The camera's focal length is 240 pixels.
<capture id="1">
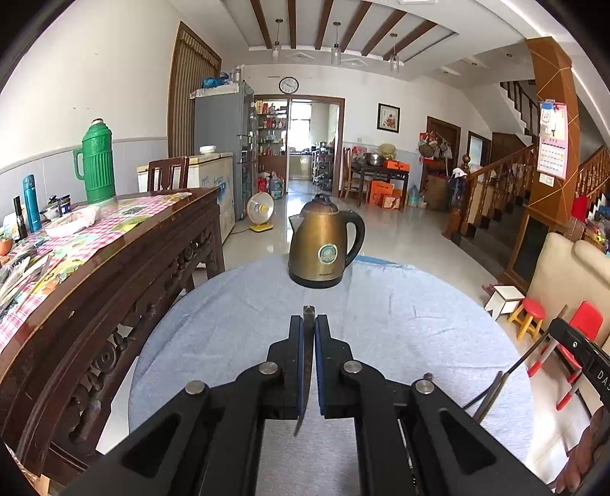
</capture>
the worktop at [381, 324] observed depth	1.6 feet
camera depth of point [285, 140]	13.5 feet
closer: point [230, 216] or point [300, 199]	point [230, 216]
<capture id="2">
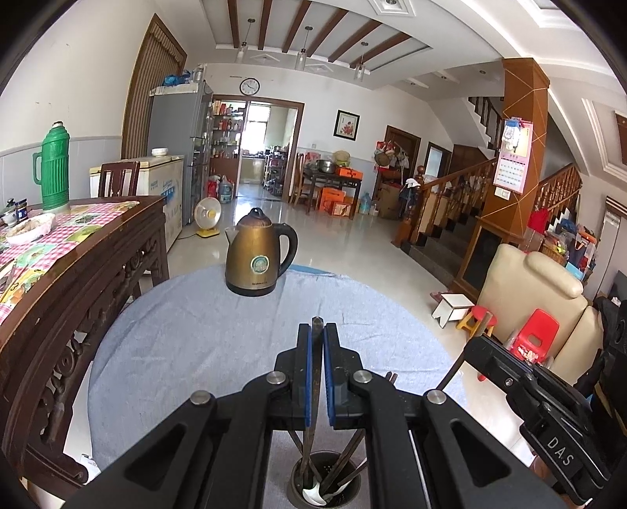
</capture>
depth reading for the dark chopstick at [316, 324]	0.4 feet
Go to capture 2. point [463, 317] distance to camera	5.5 feet
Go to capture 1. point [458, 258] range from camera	7.5 feet
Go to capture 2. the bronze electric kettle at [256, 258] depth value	2.1 feet
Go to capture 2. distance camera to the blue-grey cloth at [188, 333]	1.6 feet
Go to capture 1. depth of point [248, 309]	1.7 feet
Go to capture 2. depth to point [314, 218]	12.7 feet
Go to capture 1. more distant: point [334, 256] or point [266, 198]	point [266, 198]
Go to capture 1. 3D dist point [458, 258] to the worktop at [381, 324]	7.9 feet
